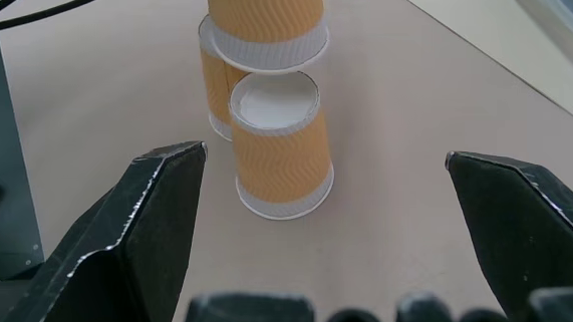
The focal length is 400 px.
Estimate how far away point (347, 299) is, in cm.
23.5
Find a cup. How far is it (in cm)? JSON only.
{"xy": [280, 140], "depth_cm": 21.5}
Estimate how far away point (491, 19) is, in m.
0.406
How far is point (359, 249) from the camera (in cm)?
25.5
